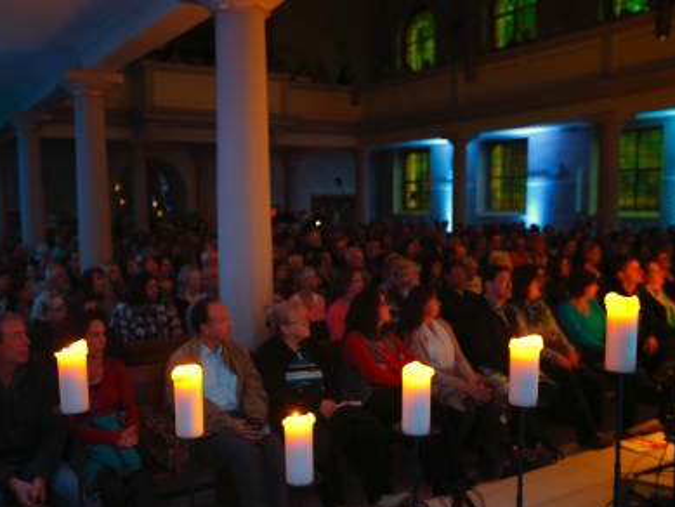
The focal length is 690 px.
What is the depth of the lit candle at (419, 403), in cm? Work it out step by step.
Edges: (418, 360), (417, 436)
Physical span ≈ 26.6 cm
Span in pixels = sqrt((418 - 417)^2 + (436 - 360)^2) = 76 px
Depth = focal length * physical span / span in pixels = 690 * 26.6 / 76 = 241.5 cm
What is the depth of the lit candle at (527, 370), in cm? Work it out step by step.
Edges: (526, 335), (525, 408)
Physical span ≈ 26.7 cm
Span in pixels = sqrt((526 - 525)^2 + (408 - 335)^2) = 73 px
Depth = focal length * physical span / span in pixels = 690 * 26.7 / 73 = 252.4 cm
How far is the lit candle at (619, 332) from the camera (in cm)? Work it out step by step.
Edges: (621, 295), (621, 373)
Physical span ≈ 27.4 cm
Span in pixels = 373 - 295 = 78 px
Depth = focal length * physical span / span in pixels = 690 * 27.4 / 78 = 242.4 cm
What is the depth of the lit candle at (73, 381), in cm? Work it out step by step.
Edges: (72, 343), (79, 413)
Physical span ≈ 25.5 cm
Span in pixels = sqrt((79 - 72)^2 + (413 - 343)^2) = 70 px
Depth = focal length * physical span / span in pixels = 690 * 25.5 / 70 = 251.4 cm
